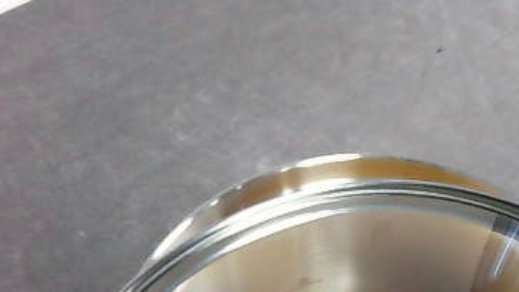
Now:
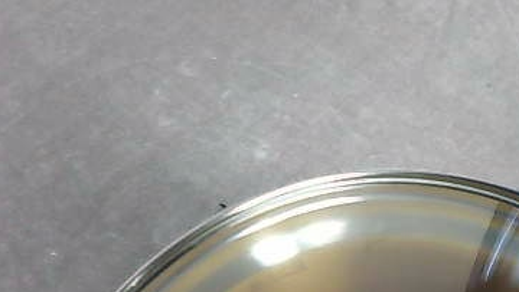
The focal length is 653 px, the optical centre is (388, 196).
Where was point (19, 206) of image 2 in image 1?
[54, 195]
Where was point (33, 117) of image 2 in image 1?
[69, 126]
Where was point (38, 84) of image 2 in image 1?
[74, 100]
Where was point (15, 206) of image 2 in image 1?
[50, 195]
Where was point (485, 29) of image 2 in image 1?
[454, 83]
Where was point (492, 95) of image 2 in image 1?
[457, 134]
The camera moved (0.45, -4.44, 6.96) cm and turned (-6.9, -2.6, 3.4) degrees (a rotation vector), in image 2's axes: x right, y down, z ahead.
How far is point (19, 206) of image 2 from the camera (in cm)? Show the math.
Same point in image 1: (54, 195)
Lens distortion: small
With the camera's turn undone = (54, 195) rotated by (6.9, 2.6, -3.4) degrees = (87, 136)
Shift in y = 136 - 206 = -70 px
Pixels from centre = 136 - 196 = -60 px
Depth = (focal length * move down - pixels from centre * move ahead) / shift = (653 * (-4.44) - (-60) * 6.96) / (-70) = (-2899.32 - (-417.6)) / (-70) = -2481.72 / (-70) = 35.5 cm
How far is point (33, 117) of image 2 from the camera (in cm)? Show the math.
Same point in image 1: (69, 126)
Lens distortion: small
With the camera's turn undone = (69, 126) rotated by (6.9, 2.6, -3.4) degrees = (94, 66)
Shift in x = 94 - 33 = 61 px
Pixels from centre = 94 - 388 = -294 px
Depth = (focal length * move right - pixels from centre * move ahead) / shift = (653 * 0.45 - (-294) * 6.96) / 61 = (293.85 - (-2046.24)) / 61 = 2340.09 / 61 = 38.4 cm
